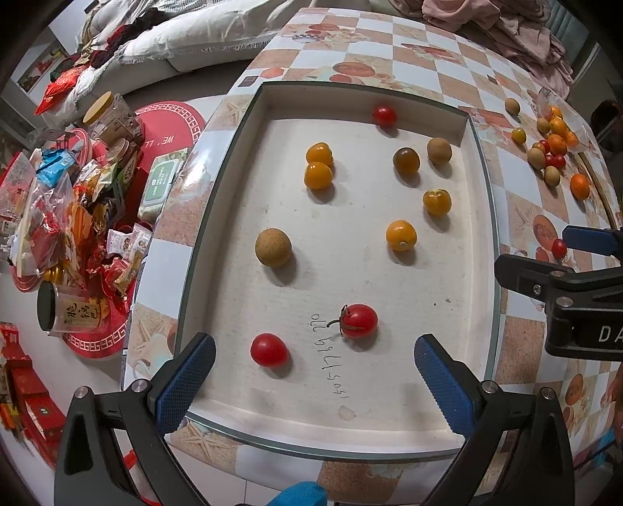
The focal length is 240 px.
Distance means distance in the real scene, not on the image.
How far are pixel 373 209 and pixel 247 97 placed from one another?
7.94 inches

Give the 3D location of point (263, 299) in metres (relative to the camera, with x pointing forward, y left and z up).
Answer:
(0.167, 0.036, -0.024)

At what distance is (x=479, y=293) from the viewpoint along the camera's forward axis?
0.151 meters

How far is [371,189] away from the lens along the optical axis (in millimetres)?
182

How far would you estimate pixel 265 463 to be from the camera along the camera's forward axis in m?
0.139

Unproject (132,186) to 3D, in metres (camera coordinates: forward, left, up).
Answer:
(0.376, 0.377, 0.165)

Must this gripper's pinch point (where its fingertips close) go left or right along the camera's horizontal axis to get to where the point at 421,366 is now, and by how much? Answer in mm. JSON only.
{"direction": "right", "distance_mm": 52}

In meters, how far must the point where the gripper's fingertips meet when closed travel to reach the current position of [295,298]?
0.039

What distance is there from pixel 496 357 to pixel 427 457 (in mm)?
103

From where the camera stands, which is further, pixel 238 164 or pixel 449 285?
pixel 238 164

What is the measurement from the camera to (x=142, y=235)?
34.9cm

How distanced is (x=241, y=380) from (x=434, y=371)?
131 mm

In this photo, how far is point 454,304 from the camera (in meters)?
0.159

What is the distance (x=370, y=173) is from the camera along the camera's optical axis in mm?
186

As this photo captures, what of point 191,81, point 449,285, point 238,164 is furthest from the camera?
point 191,81

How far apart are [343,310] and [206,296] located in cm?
10.1

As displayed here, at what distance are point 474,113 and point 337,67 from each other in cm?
18.3

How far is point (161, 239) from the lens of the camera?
0.622 ft

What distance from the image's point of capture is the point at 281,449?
0.115 meters

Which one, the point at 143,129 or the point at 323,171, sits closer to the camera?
the point at 323,171

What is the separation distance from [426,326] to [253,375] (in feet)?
0.424

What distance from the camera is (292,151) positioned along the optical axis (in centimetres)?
19.6

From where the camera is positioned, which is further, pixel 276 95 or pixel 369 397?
pixel 276 95

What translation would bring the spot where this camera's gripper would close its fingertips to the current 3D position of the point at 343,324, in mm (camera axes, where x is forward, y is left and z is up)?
(13, -18, -1)

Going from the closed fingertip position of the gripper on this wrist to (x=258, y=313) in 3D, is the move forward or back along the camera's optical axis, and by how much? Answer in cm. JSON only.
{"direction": "forward", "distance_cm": 3.5}

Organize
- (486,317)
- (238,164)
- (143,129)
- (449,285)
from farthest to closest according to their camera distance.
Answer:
(143,129), (238,164), (449,285), (486,317)

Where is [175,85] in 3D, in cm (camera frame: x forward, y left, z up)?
(100.4, 88.1, 114.7)
